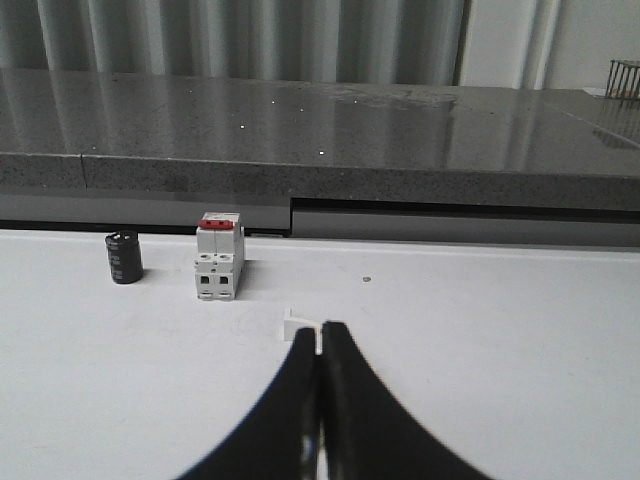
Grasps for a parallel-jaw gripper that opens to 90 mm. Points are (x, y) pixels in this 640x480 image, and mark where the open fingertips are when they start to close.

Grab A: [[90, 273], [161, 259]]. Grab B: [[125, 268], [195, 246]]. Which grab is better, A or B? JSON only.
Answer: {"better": "A", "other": "finger_hits_object"}

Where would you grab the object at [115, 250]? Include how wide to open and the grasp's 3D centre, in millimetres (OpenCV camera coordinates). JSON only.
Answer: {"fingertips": [[100, 262], [149, 266]], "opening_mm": 50, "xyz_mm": [-191, 36, 493]}

